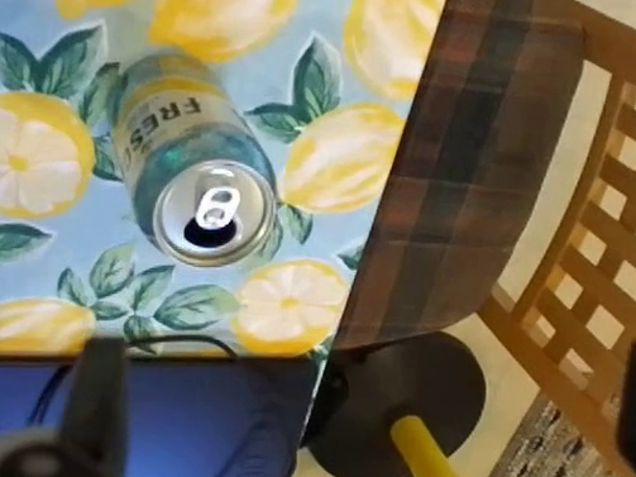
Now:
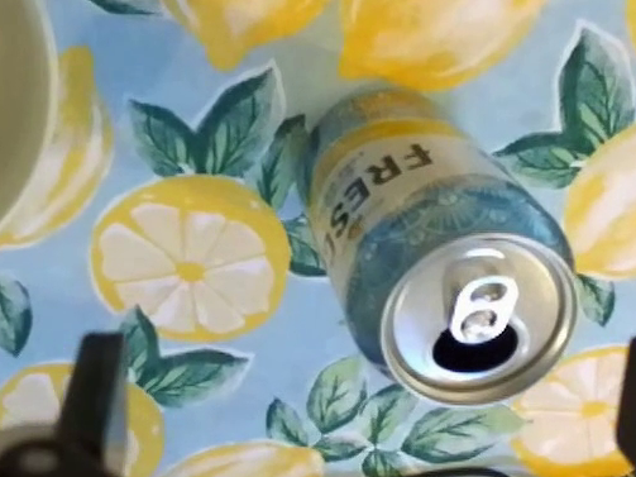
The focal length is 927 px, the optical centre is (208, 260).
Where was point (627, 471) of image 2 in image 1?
[307, 350]
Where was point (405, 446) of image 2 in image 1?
[156, 314]
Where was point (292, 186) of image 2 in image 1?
[103, 112]
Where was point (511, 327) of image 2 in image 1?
[233, 221]
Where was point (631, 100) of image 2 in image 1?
[338, 91]
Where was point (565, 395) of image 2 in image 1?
[271, 290]
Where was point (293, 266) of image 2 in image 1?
[95, 170]
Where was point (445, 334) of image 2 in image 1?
[193, 221]
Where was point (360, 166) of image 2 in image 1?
[155, 106]
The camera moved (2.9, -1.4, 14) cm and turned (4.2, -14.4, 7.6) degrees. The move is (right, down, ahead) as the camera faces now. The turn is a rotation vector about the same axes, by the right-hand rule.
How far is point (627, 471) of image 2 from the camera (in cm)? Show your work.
Same point in image 1: (307, 350)
Lens distortion: small
Without the rotation = (307, 350) rotated by (-4.2, 14.4, -7.6) degrees = (573, 396)
Parallax in y = 396 − 471 = -75 px
Pixels from centre = 396 − 260 = 136 px
Depth = (focal length × move down − pixels from centre × move ahead) ÷ parallax = (927 × (-1.4) − 136 × 14) ÷ (-75) = (-1297.8 − 1904) ÷ (-75) = -3201.8 ÷ (-75) = 42.7 cm
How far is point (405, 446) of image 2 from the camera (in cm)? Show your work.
Same point in image 1: (156, 314)
Lens distortion: small
Without the rotation = (156, 314) rotated by (-4.2, 14.4, -7.6) degrees = (404, 375)
Parallax in y = 375 − 446 = -71 px
Pixels from centre = 375 − 260 = 115 px
Depth = (focal length × move down − pixels from centre × move ahead) ÷ parallax = (927 × (-1.4) − 115 × 14) ÷ (-71) = (-1297.8 − 1610) ÷ (-71) = -2907.8 ÷ (-71) = 41.0 cm
